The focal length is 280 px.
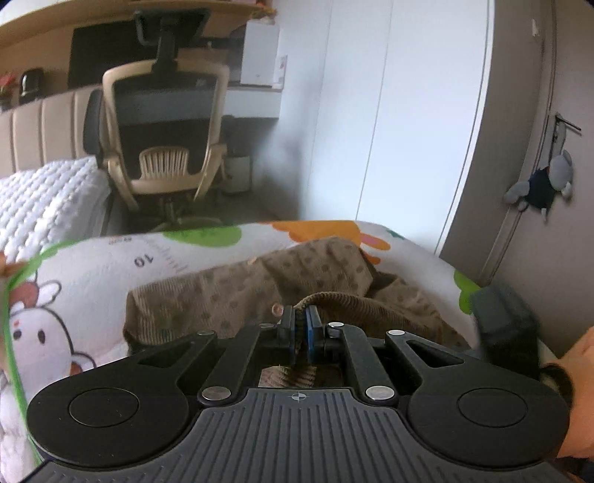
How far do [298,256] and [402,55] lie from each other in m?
0.800

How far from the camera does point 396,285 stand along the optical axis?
0.364 m

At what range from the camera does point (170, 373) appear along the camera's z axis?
6.3cm

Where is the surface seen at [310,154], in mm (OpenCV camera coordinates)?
(64, -444, 1304)

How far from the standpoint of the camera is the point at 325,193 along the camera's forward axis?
49.27 inches

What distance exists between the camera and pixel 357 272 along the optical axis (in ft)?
1.132

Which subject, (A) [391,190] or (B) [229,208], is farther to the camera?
(B) [229,208]

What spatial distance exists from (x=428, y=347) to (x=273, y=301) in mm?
219

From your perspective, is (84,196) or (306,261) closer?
(306,261)

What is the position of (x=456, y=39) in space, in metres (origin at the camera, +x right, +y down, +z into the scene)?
(0.444, -0.576, 0.508)

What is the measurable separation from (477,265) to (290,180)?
108.3cm

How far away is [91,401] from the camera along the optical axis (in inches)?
1.74

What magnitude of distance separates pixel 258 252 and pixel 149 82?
2.572 ft

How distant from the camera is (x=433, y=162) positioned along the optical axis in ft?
2.351

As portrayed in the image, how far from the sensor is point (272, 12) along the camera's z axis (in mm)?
1303

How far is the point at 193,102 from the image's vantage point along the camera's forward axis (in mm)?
862

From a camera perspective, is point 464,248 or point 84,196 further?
point 464,248

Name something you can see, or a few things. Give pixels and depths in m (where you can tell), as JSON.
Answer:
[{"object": "white quilted bed", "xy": [48, 201]}, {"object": "plush toy", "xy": [546, 186]}, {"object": "brown dotted corduroy garment", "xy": [230, 297], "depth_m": 0.280}, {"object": "orange sleeve", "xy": [575, 390]}, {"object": "cartoon play mat", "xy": [74, 297], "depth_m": 0.274}, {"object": "office chair", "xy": [163, 123], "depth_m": 0.879}]
